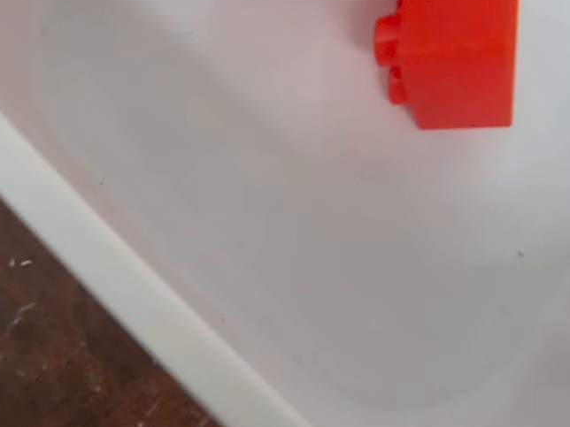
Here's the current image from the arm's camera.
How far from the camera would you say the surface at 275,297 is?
I'd estimate 123 millimetres.

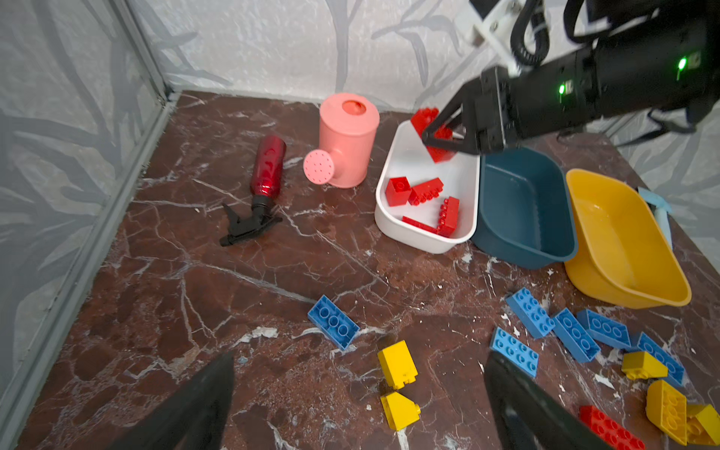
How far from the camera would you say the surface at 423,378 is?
I'd estimate 330 millimetres.

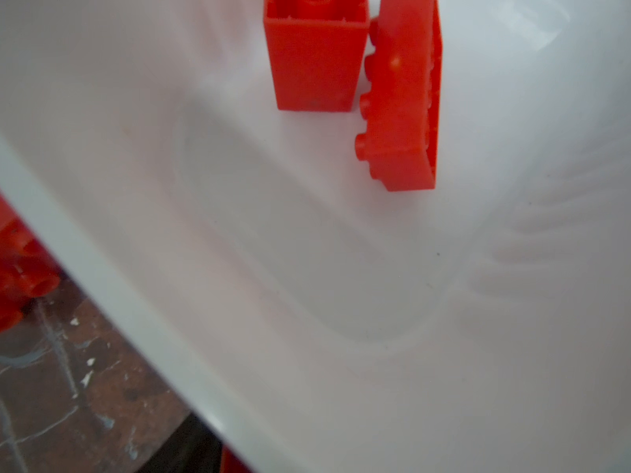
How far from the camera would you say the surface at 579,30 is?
I'd estimate 133 millimetres.

